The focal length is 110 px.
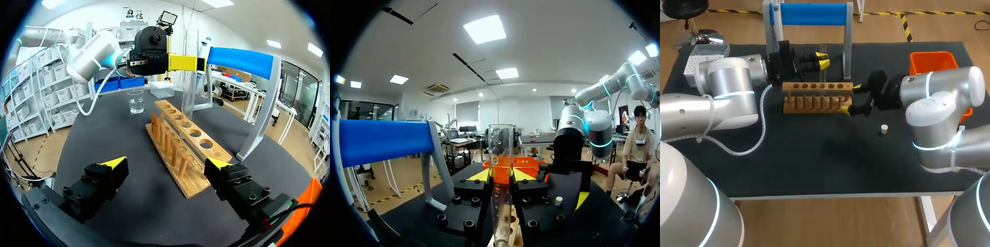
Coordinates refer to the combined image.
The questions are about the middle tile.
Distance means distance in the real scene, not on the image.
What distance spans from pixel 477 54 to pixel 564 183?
2599 mm

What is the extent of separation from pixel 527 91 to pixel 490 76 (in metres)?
1.920

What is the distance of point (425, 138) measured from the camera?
0.647 feet

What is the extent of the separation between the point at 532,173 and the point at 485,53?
8.066ft

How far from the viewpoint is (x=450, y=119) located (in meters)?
5.697

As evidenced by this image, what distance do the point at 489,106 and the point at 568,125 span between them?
5.379 metres

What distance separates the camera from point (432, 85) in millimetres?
3157

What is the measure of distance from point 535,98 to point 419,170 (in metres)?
5.354

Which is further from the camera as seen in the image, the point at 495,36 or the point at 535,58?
the point at 535,58

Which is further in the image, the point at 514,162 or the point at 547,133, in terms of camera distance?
the point at 547,133

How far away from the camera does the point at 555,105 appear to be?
4.776m

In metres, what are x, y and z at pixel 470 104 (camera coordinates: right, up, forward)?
(-1.641, 1.354, 5.736)

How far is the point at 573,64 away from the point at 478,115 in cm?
482.8

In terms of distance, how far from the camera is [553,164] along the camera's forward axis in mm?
226

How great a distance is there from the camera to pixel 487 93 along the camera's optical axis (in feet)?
14.895

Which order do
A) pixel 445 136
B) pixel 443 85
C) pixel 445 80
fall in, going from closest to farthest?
pixel 445 136 < pixel 445 80 < pixel 443 85

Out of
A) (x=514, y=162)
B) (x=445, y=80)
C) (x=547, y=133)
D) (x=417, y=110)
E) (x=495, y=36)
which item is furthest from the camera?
(x=547, y=133)

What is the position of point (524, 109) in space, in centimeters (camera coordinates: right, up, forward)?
(112.4, 93.4, 508.8)

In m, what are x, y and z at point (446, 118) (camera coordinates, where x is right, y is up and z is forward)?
(-2.954, 0.591, 5.438)

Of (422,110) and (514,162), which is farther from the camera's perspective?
(422,110)

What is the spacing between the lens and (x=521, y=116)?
201.45 inches

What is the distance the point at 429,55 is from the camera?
161.6 centimetres

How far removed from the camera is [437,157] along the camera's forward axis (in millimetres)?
212
